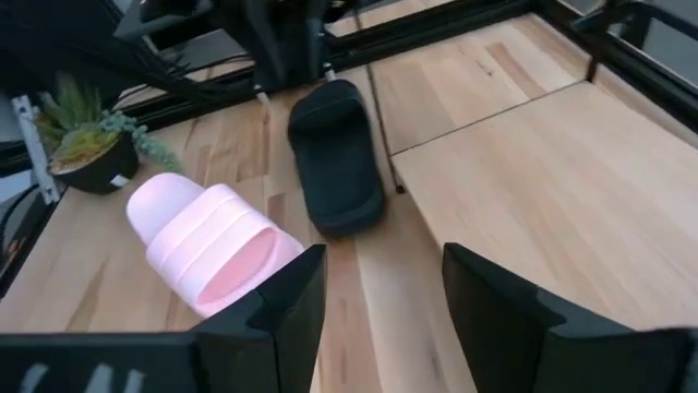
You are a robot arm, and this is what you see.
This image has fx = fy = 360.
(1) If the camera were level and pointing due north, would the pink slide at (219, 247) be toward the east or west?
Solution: west
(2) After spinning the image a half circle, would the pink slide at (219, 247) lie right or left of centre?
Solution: right
